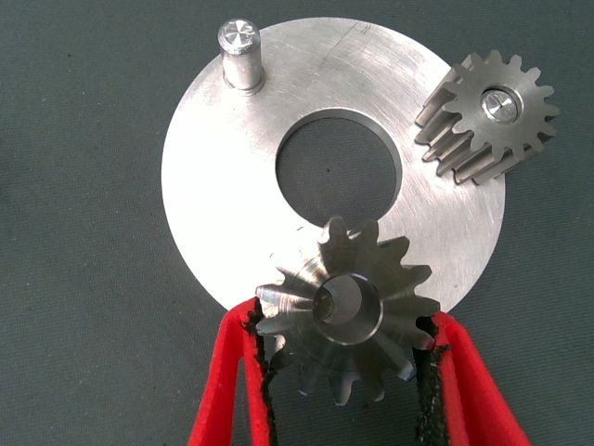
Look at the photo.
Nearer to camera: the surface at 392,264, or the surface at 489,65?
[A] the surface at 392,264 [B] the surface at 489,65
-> [A] the surface at 392,264
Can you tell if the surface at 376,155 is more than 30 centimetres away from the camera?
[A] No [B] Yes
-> [A] No
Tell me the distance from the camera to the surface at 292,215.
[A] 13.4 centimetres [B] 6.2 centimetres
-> [A] 13.4 centimetres
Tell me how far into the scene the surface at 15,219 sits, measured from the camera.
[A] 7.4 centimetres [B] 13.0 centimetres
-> [B] 13.0 centimetres
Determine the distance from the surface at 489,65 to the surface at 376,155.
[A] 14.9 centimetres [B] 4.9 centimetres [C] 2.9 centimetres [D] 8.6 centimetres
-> [B] 4.9 centimetres
